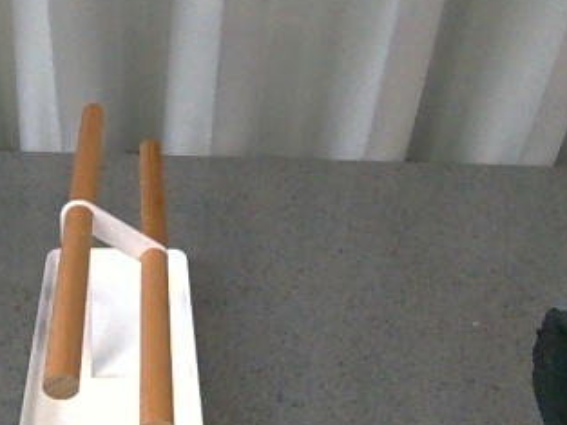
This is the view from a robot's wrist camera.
Check whether point (404, 331) lies at a greater depth than point (314, 64). Write 1 for yes and 0 for no.
=> 0
Check whether point (529, 140) lies at a greater depth than point (93, 13). Write 1 for yes and 0 for no.
=> 1
Point (392, 69): more than 50 cm from the lens or not? Write 1 for yes and 0 for no.
=> 1
How far back from the lens is point (66, 116)? In cm, please.
=> 67 cm.
what is distance between point (392, 69) and point (314, 64)
In cm, please.
=> Somewhere around 7 cm.
Find out if point (379, 69) is farther than 40 cm from the camera
Write 1 for yes and 0 for no.
=> 1
Length of the straight line joining point (66, 116) and point (529, 140)? In cm, please.
=> My estimate is 46 cm.
